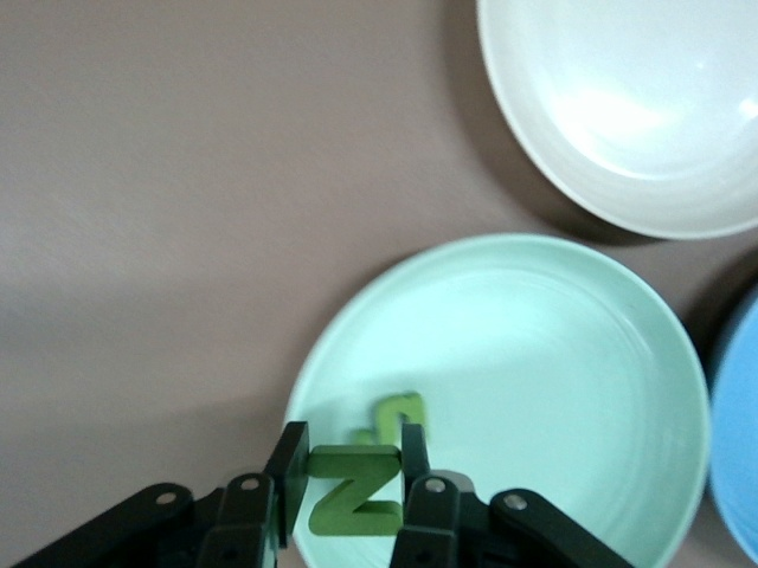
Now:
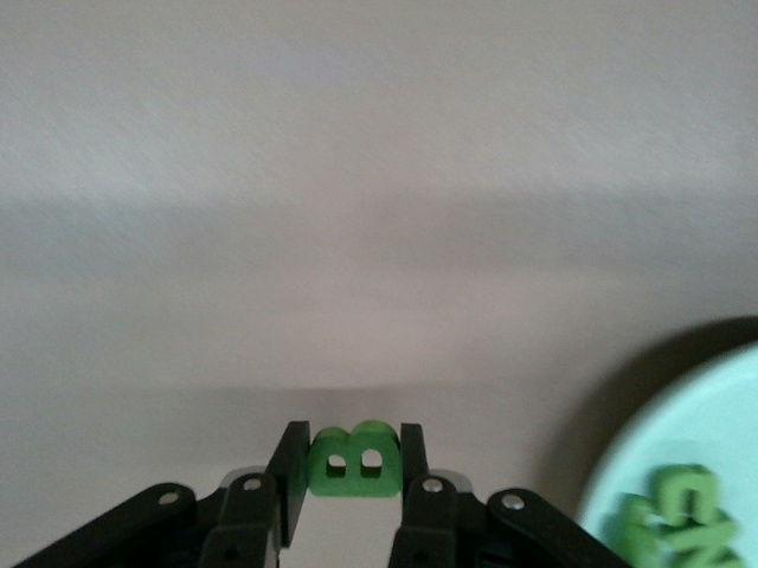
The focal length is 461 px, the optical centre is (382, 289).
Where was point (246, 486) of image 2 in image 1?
on the gripper
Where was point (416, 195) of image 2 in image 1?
[66, 161]
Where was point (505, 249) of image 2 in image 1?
[160, 204]
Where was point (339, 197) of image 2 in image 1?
out of view
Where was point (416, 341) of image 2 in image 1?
[89, 299]
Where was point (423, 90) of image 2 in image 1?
[56, 64]
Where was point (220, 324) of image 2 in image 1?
out of view
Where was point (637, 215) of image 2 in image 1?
[280, 164]
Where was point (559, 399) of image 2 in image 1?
[241, 342]
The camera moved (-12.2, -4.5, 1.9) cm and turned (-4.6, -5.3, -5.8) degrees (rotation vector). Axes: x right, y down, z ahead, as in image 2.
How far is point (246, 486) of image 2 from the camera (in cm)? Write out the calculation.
Same point in image 1: it moves with the camera, so can't triangulate
Estimated depth ≈ 11.8 cm
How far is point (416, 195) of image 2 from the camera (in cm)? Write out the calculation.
Same point in image 1: (66, 161)
Lens distortion: small
With the camera's turn undone = (66, 161) rotated by (4.6, 5.3, 5.8) degrees = (133, 100)
Disparity in x = 133 − 416 = -283 px
Pixels from centre = 133 − 382 = -249 px
Depth = (focal length × move right − pixels from centre × move ahead) / disparity = (461 × (-12.2) − (-249) × 1.9) / (-283) = (-5624.2 − (-473.1)) / (-283) = -5151.1 / (-283) = 18.2 cm
